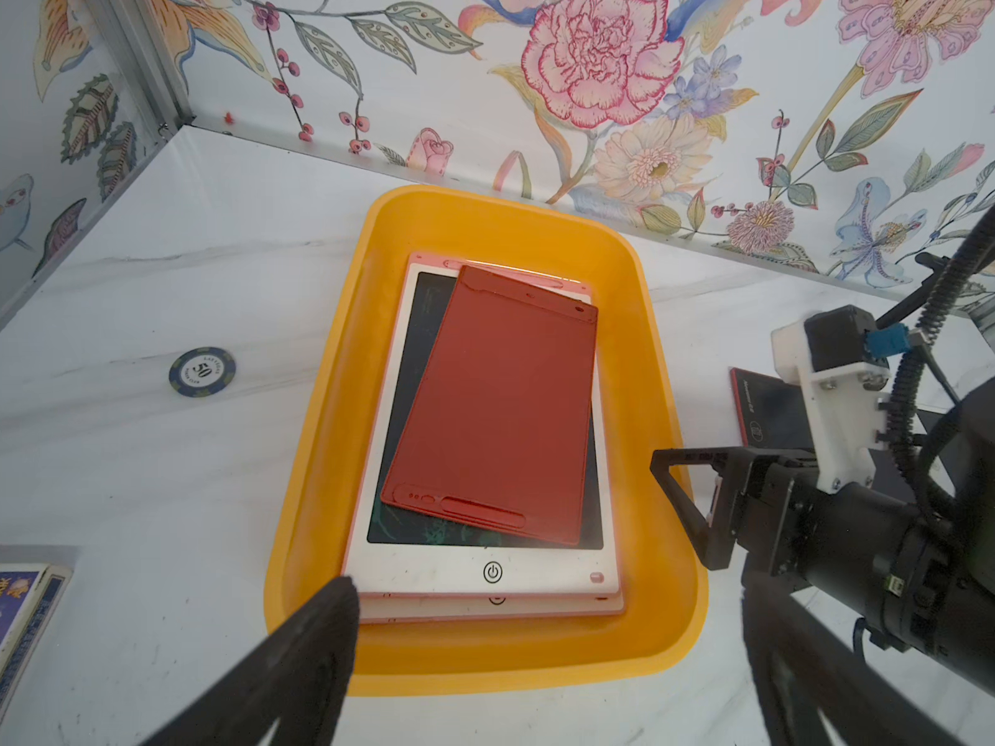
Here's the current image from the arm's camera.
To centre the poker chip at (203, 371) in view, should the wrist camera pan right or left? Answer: left
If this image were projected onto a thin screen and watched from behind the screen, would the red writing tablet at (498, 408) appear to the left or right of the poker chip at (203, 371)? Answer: left
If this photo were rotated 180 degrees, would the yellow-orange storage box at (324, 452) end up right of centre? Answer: yes
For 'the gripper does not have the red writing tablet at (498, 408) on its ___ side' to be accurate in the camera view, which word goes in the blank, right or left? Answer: right
